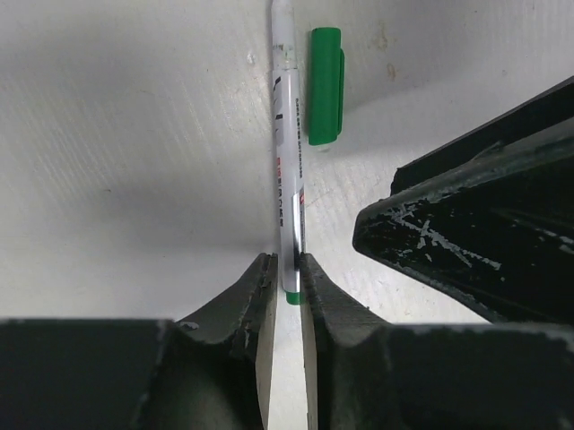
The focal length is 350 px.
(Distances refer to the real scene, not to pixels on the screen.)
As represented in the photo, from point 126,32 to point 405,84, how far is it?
10.9cm

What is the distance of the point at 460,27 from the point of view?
0.144 meters

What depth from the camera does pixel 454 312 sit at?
0.196 m

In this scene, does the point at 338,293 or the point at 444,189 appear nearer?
the point at 444,189

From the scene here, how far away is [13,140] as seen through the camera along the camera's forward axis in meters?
0.122

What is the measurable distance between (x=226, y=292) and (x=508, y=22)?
16.1 cm

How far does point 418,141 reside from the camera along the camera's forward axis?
15.7 centimetres

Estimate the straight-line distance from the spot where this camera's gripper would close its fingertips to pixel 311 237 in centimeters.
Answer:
1.9

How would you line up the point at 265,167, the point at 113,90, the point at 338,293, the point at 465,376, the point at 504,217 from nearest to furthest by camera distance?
1. the point at 465,376
2. the point at 504,217
3. the point at 338,293
4. the point at 113,90
5. the point at 265,167

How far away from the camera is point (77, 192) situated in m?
0.133

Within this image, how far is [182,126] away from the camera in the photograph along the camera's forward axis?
0.133m

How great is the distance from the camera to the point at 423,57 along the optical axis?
0.145m

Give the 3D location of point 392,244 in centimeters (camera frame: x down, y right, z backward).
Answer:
(0.6, 2.6, -8.9)

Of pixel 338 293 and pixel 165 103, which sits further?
pixel 165 103

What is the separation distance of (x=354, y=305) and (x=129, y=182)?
0.321 ft

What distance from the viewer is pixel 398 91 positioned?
14.8 cm

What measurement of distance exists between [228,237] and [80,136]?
0.222 feet

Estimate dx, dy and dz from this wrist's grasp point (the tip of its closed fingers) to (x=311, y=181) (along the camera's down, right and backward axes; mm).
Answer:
(-34, 10, -3)

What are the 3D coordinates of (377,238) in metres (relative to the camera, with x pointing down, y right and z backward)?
(0.005, 0.023, -0.091)

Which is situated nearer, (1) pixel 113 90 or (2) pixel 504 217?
(2) pixel 504 217

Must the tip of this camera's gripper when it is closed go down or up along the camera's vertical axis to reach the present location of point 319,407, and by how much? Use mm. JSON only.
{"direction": "down", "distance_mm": 18}

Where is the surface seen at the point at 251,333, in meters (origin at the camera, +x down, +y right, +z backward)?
(0.023, -0.007, -0.071)

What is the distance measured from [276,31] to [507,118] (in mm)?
83

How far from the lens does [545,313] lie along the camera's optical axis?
0.073 metres

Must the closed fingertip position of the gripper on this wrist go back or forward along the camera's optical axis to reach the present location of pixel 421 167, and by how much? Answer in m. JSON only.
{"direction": "back", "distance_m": 0.035}

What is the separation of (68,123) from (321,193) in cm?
10.1

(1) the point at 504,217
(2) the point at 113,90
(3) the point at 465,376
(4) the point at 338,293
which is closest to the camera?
(3) the point at 465,376
